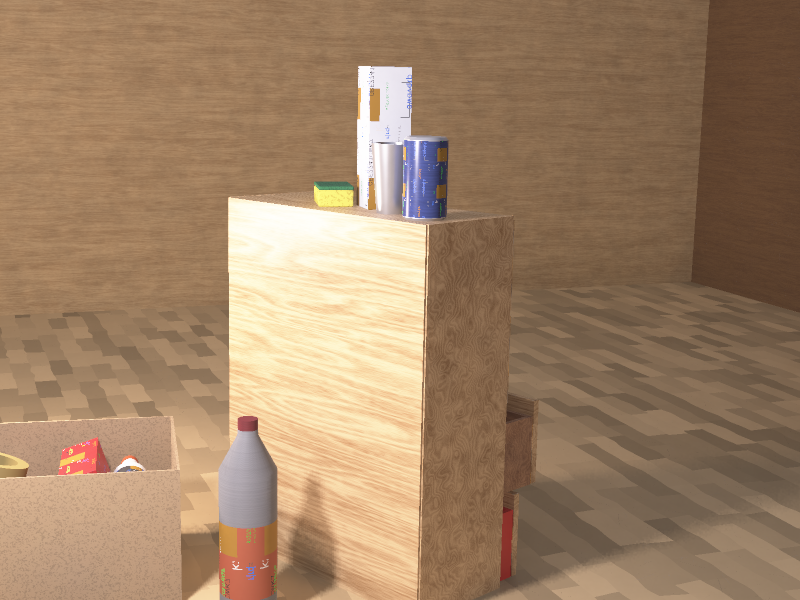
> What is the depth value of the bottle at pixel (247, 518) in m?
1.79 m
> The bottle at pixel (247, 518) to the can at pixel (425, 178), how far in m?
0.57 m
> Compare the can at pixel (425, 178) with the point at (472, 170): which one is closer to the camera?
the can at pixel (425, 178)
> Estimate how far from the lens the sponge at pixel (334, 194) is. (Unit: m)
1.94 m
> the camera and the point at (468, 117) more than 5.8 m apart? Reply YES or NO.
NO
